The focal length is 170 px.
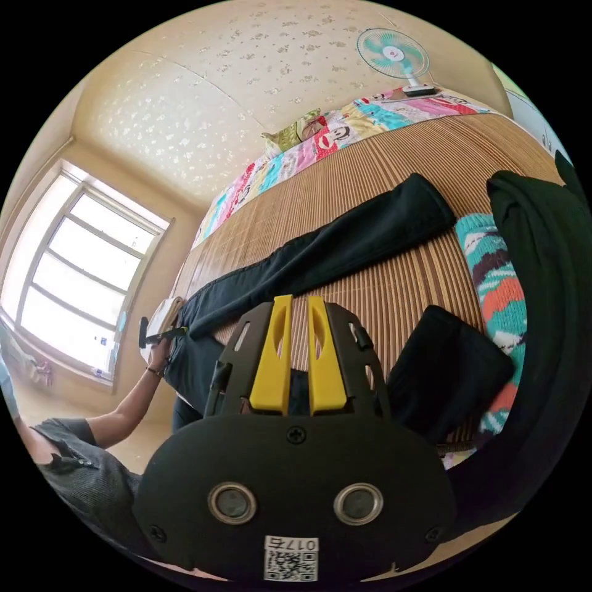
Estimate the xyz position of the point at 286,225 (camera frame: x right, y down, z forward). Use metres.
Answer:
(-0.033, -0.245, 0.516)

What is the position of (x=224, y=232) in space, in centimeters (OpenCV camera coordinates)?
(-40.6, -39.4, 87.3)

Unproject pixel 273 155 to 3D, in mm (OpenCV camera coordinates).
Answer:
(-169, -1058, 971)

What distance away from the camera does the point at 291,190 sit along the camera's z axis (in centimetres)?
59.8

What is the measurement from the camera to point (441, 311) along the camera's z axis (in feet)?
0.596

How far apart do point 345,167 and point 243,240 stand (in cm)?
47.6

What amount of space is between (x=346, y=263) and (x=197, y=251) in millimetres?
1236

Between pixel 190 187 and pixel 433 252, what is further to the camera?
pixel 190 187

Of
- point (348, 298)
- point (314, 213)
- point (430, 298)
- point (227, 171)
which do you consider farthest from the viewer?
point (227, 171)

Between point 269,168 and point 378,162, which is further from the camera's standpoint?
point 269,168

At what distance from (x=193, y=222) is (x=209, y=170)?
2.343ft

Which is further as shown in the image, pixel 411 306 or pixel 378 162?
pixel 378 162

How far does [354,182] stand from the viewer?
0.396 meters

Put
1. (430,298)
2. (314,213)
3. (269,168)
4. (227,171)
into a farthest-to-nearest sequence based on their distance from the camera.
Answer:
(227,171) → (269,168) → (314,213) → (430,298)

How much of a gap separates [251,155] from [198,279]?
48.40 inches

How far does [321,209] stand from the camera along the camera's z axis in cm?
43.7

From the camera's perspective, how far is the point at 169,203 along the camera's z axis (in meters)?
1.559

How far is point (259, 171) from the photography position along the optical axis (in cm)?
101.2

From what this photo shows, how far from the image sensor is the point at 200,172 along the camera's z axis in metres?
1.311

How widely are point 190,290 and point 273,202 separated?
0.685m

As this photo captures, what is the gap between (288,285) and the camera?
373 mm

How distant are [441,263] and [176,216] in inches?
95.11

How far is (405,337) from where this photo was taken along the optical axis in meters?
0.212
